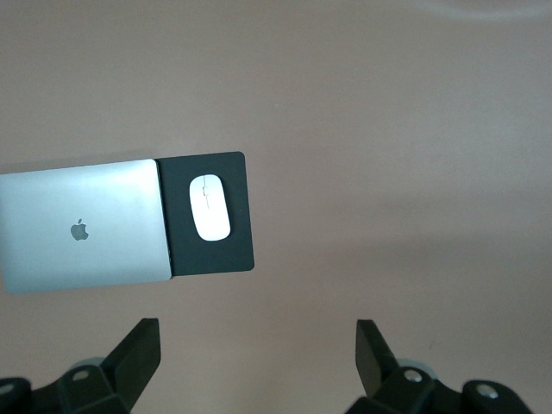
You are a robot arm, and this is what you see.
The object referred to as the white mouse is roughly 0.11 meters long.
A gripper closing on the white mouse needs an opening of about 0.06 meters.
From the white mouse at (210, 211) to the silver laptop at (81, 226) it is 0.23 meters.
